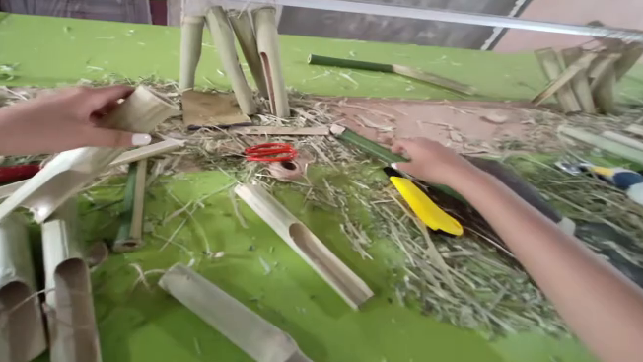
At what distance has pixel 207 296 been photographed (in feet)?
0.97

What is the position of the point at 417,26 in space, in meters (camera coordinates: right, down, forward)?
(0.769, -1.583, 2.335)

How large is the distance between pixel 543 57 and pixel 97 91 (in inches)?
43.96

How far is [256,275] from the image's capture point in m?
0.35

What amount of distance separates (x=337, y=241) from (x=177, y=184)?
0.22m

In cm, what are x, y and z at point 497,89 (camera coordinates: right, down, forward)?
(53.9, -38.3, 104.3)

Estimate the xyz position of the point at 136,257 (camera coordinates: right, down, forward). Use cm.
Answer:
(-18.7, 10.3, 32.4)

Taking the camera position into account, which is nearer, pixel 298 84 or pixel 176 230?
pixel 176 230

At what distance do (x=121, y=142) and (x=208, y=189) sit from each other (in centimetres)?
19.5

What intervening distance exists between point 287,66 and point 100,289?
2.536 feet

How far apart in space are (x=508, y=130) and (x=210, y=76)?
0.71 metres

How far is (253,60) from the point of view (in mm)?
522

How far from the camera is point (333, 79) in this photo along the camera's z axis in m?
0.82

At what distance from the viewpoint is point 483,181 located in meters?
0.39

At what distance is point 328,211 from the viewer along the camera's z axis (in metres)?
0.44

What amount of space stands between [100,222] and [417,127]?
2.041ft

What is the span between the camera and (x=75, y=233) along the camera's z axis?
0.938 ft

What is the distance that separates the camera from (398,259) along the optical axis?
1.390 feet

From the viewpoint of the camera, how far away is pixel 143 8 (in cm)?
137.2
